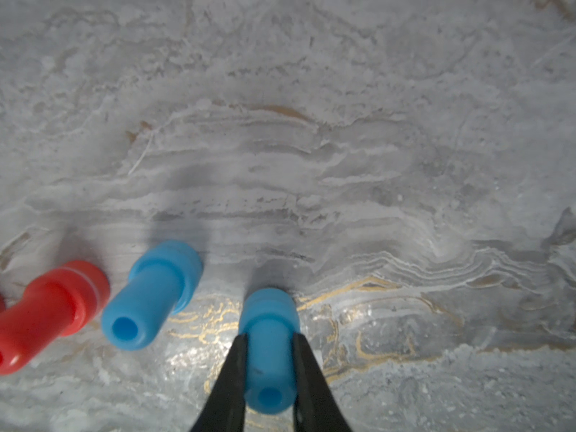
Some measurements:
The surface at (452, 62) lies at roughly 95 mm from the camera.
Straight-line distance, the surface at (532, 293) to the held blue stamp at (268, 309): 124 mm.
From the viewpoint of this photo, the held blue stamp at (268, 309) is 96 mm away.
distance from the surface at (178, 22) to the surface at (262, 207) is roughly 71 mm
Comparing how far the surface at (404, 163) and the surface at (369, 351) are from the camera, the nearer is the surface at (404, 163).
